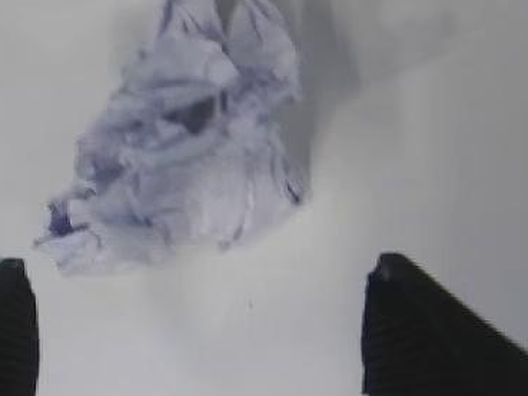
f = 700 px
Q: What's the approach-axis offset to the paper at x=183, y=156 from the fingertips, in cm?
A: 8.3 cm
